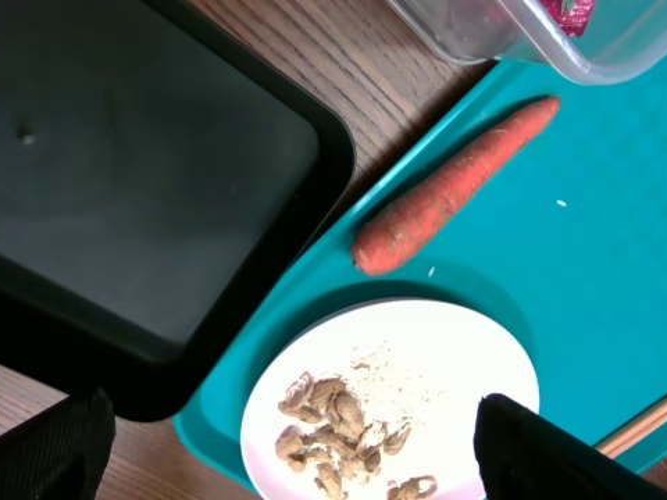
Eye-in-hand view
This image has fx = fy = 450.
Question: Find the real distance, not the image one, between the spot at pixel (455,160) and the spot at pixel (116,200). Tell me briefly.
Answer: About 0.171 meters apart.

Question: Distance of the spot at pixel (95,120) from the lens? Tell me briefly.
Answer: Estimated at 0.207 meters.

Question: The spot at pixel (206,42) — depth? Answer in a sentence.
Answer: The spot at pixel (206,42) sits about 0.204 meters away.

